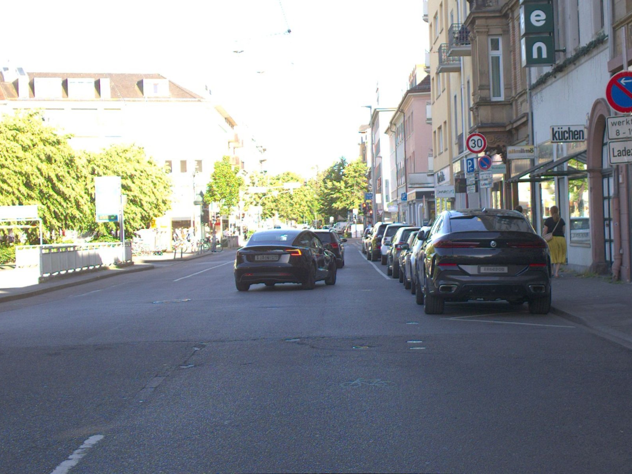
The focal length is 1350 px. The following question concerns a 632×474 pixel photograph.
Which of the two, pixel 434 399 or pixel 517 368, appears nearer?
pixel 434 399

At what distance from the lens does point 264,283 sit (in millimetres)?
30962

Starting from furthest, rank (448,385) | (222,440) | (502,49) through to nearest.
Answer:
(502,49), (448,385), (222,440)

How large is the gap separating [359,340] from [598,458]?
872cm

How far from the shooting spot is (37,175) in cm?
6935

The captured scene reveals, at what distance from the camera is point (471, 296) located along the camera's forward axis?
20.7 metres

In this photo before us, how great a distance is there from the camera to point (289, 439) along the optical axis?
9.45m

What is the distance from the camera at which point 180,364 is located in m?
15.0

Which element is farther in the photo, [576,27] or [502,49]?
[502,49]

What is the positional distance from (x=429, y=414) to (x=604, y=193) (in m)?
21.9

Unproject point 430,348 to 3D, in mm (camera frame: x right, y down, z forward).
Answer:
(1369, 1322, 16143)

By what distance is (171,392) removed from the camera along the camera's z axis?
12.3 metres

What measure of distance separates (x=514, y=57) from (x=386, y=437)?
36.8 m

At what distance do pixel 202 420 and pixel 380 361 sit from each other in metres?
4.56

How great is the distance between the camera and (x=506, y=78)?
45.2 metres

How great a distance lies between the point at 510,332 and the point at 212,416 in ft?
27.3

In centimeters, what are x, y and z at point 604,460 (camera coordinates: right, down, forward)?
(184, 142, 861)

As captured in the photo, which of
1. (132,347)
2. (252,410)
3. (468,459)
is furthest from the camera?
(132,347)

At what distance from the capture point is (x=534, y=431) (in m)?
9.71

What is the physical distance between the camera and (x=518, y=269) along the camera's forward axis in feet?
67.0

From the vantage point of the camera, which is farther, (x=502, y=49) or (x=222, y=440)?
(x=502, y=49)

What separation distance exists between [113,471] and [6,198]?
60.5 m

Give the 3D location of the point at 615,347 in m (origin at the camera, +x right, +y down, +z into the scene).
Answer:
(3.52, 1.29, 15.87)
